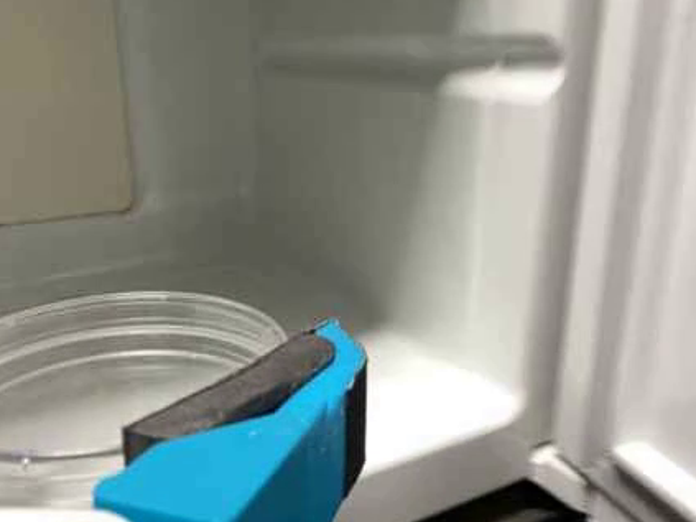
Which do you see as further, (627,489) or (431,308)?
(431,308)

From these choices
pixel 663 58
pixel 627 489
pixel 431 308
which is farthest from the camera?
pixel 431 308

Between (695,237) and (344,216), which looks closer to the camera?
(695,237)

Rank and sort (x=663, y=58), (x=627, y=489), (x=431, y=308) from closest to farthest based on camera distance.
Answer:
(x=663, y=58) < (x=627, y=489) < (x=431, y=308)

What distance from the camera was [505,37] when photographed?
11.06 inches

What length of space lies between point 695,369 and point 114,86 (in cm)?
36.5

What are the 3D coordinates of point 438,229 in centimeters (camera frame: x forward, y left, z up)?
(34.3, -4.2, 1.4)

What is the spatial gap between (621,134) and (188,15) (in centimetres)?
31.0

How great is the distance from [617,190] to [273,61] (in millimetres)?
268

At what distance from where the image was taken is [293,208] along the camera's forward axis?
1.570 ft

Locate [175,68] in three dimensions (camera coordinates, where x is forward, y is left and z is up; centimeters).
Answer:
(47.2, 11.0, 12.3)

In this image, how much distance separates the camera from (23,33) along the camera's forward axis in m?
0.426

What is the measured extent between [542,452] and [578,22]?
18.0 centimetres

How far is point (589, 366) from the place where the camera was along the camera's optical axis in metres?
0.287

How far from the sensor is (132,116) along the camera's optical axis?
470mm

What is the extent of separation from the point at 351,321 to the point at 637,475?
7.33 inches

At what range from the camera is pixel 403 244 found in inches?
14.65

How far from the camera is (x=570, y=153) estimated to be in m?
0.270

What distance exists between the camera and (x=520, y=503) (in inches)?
12.98

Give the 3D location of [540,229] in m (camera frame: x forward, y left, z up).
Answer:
(0.285, -0.073, 0.012)

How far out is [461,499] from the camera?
1.015 feet

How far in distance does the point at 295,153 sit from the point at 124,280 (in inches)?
5.65
